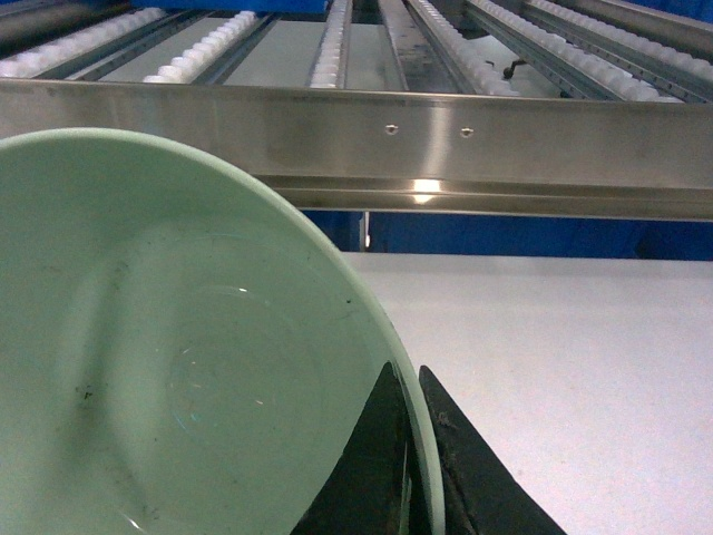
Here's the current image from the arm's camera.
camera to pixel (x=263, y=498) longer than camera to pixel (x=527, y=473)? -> no
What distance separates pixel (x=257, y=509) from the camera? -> 4.5 inches
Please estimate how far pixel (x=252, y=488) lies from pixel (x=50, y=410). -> 2.2 inches
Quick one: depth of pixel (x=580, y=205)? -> 15.4 inches
